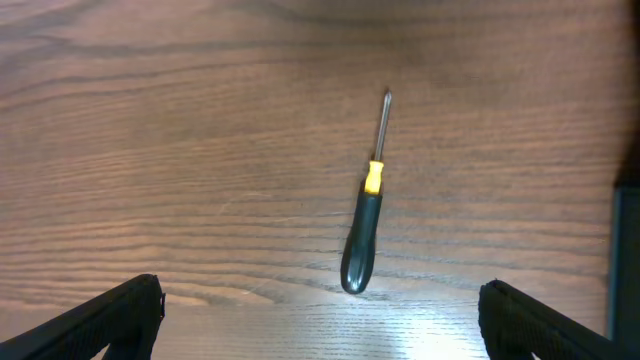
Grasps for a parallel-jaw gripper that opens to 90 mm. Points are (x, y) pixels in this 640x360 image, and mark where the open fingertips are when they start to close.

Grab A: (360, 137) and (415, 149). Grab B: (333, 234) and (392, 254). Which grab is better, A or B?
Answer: B

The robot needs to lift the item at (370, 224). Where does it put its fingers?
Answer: [[337, 220], [392, 230]]

